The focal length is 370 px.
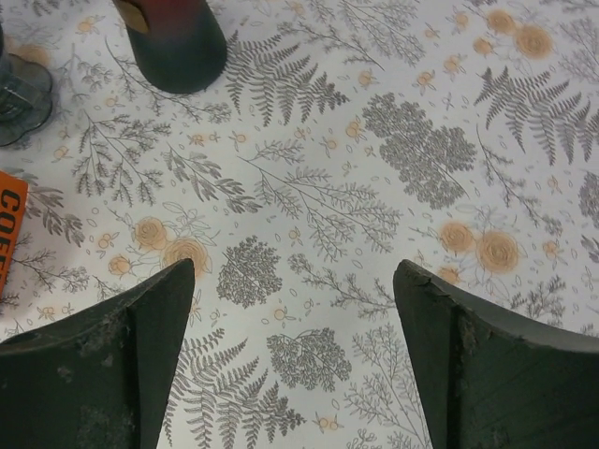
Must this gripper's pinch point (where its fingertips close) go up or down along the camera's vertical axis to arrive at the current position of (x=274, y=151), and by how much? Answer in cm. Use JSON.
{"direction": "up", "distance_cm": 9.0}

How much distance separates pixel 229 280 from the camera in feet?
1.072

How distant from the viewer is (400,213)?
346mm

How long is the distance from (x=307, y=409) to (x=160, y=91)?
32.8cm

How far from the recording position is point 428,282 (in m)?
0.115

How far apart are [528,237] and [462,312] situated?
310mm

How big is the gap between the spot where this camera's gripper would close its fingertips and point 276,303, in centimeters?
18.3

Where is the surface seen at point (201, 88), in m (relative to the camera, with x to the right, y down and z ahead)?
(-0.095, -0.136, 0.362)

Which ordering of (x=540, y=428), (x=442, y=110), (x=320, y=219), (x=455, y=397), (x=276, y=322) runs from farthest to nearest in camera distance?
1. (x=442, y=110)
2. (x=320, y=219)
3. (x=276, y=322)
4. (x=455, y=397)
5. (x=540, y=428)

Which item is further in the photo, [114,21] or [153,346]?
[114,21]

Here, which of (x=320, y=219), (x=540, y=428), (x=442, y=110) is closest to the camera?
(x=540, y=428)

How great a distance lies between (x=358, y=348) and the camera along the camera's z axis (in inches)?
12.52

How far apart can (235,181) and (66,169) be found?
16.0 cm

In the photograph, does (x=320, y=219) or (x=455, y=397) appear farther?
(x=320, y=219)

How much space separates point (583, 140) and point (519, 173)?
8.0cm

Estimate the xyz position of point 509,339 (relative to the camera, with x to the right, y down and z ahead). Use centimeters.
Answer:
(4.2, 2.2, 7.2)

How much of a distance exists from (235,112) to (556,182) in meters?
0.325

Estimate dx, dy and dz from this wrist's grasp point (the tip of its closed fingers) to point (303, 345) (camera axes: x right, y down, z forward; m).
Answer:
(0.007, 0.086, 0.168)

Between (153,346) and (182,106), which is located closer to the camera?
(153,346)

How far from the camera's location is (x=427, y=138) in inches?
14.31

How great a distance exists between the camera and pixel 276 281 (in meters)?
0.328

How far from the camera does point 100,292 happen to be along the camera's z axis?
32.1cm

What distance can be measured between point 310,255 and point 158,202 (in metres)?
0.149

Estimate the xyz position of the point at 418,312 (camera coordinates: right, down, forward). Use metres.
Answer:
(0.040, 0.029, 0.121)

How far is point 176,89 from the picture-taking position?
14.05 inches

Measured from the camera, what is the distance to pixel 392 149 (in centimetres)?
36.0

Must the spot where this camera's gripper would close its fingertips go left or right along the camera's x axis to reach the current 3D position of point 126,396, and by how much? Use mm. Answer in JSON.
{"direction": "left", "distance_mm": 41}
